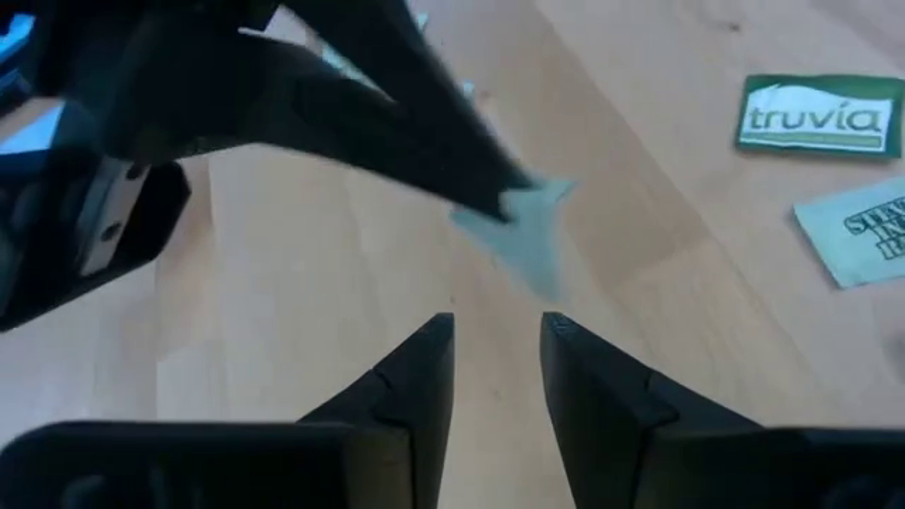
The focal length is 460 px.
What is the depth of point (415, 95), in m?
0.094
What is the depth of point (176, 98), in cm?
8.8
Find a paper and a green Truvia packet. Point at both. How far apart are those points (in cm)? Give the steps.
Paper: pixel (853, 221), depth ~ 16.2 cm
Green Truvia packet: pixel (830, 113), depth ~ 17.8 cm
Gap in the image plane ~ 4.4 cm
Depth gap = 17.8 - 16.2 = 1.6 cm
Straight-line distance = sqrt(gap in the image plane**2 + depth gap**2) = sqrt(4.4**2 + 1.6**2) = 4.7 cm
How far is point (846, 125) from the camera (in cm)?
17.5
